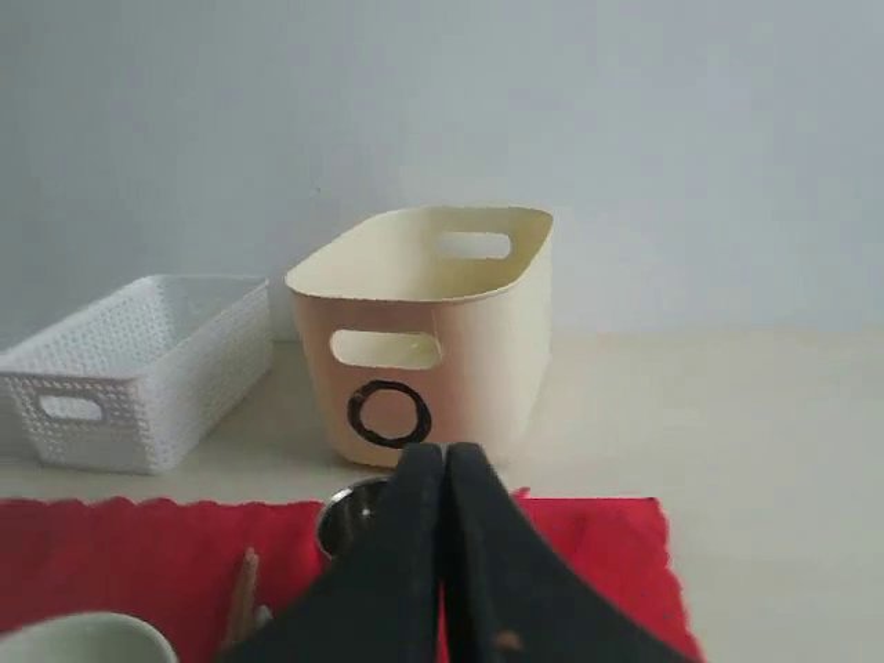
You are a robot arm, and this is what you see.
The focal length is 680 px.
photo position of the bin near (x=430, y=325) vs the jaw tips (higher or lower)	higher
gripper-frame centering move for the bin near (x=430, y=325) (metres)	0.004 to the left and 0.095 down
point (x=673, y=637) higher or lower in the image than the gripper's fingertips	lower
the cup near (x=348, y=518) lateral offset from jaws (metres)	0.047 to the left
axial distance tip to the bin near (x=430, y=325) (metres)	0.310
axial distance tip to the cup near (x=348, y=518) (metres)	0.193
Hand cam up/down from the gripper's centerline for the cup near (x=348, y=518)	down
